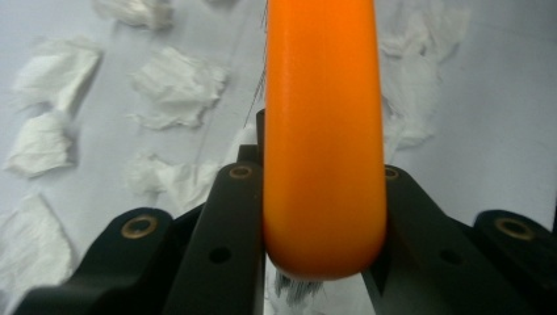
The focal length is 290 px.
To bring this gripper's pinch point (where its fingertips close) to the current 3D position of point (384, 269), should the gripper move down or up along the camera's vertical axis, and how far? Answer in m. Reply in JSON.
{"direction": "down", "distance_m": 0.026}

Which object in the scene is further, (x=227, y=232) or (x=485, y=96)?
(x=485, y=96)

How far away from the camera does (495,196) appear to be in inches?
6.26

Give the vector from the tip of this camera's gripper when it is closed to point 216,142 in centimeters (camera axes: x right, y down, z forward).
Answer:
(-4.1, -0.4, 6.0)

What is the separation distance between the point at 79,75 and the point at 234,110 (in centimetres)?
9.9

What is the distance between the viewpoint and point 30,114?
0.172 m

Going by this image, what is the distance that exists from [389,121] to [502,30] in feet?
0.319

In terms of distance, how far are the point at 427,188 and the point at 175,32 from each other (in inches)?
7.08

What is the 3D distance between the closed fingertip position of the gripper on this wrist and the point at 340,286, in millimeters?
92

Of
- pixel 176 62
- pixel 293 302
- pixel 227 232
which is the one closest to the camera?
pixel 227 232

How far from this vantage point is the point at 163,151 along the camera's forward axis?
16.8 centimetres

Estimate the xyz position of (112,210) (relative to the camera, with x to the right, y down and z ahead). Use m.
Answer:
(-0.097, 0.031, 0.165)

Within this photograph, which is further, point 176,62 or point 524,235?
point 176,62

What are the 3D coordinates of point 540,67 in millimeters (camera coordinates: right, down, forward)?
(157, -54, 170)

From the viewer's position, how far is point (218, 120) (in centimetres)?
17.0

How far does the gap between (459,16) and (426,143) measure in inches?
3.32

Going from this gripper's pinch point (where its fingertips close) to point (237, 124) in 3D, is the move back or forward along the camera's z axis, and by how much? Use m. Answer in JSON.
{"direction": "forward", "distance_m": 0.062}

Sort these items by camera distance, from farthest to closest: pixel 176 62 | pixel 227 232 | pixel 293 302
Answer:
pixel 176 62
pixel 293 302
pixel 227 232

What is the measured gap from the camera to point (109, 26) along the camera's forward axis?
7.15 inches

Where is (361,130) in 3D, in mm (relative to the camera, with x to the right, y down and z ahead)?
(15, -5, 50)

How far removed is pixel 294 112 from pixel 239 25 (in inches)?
6.01

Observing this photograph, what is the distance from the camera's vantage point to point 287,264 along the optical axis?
0.167 feet

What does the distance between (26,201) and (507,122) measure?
286 mm

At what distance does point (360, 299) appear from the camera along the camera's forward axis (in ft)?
0.498

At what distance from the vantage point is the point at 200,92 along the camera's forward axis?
171mm

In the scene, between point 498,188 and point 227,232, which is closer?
point 227,232

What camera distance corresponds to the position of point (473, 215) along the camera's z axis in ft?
0.517
